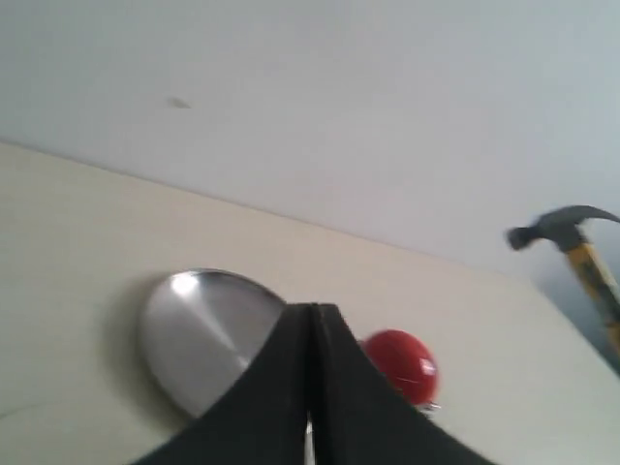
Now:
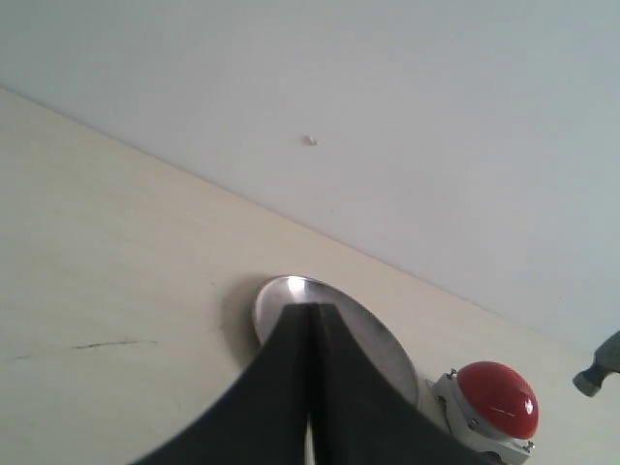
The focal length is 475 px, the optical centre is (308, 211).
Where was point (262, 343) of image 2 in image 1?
[155, 373]
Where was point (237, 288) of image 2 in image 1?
[125, 302]
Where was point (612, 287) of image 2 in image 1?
[508, 211]
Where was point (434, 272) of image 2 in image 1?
[343, 220]
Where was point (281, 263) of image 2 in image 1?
[177, 252]
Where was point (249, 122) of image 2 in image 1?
[115, 92]
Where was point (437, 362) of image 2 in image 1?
hidden
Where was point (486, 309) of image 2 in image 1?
[395, 245]
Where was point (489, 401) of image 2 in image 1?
[393, 372]
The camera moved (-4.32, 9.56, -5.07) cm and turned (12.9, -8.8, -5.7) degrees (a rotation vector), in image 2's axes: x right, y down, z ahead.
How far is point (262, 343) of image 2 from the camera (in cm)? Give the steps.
Match in image 1: (155, 373)
Lens distortion: small
Corrected for the turn = (155, 373) rotated by (-12.9, 8.8, 5.7) degrees = (199, 480)
Parallax in y = 480 - 343 = 137 px
Pixels from centre = 480 - 211 = 269 px
Depth = (focal length * move down - pixels from centre * move ahead) / parallax = (475 * 9.56 - 269 * (-5.07)) / 137 = (4541 - (-1363.83)) / 137 = 5904.83 / 137 = 43.1 cm
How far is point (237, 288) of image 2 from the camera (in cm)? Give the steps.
Match in image 1: (125, 302)
Lens distortion: small
Corrected for the turn = (125, 302) rotated by (-12.9, 8.8, 5.7) degrees = (182, 396)
Parallax in y = 396 - 288 = 108 px
Pixels from centre = 396 - 211 = 185 px
Depth = (focal length * move down - pixels from centre * move ahead) / parallax = (475 * 9.56 - 185 * (-5.07)) / 108 = (4541 - (-937.95)) / 108 = 5478.95 / 108 = 50.7 cm
